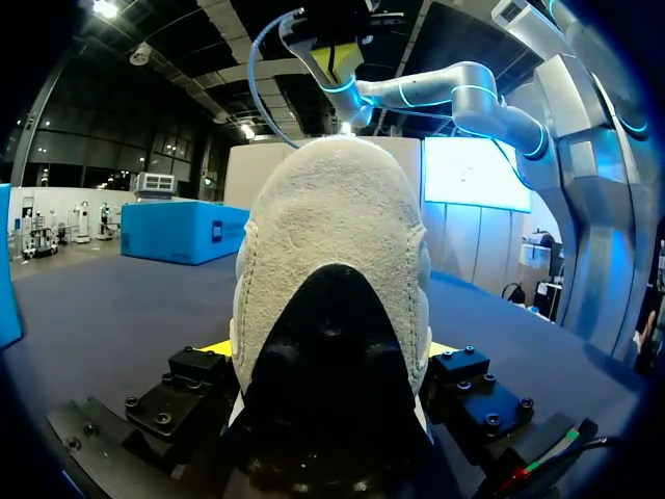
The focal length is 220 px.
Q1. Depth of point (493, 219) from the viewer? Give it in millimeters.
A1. 1958 mm.

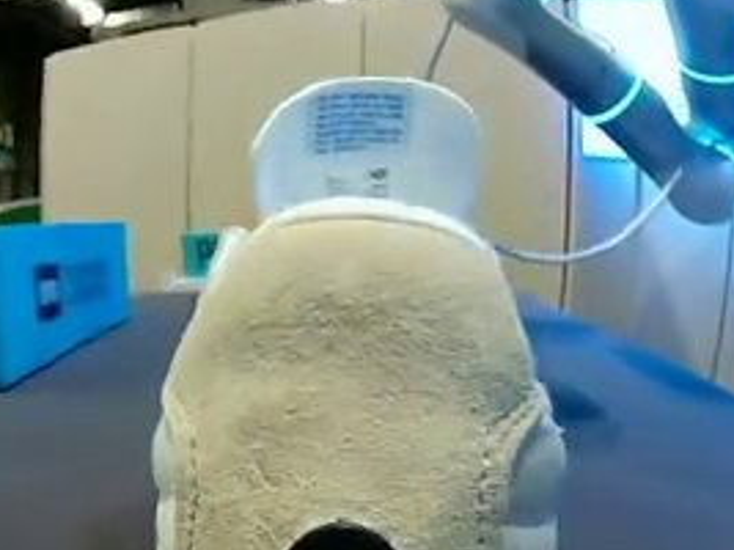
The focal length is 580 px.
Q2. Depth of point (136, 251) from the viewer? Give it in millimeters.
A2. 2615 mm.

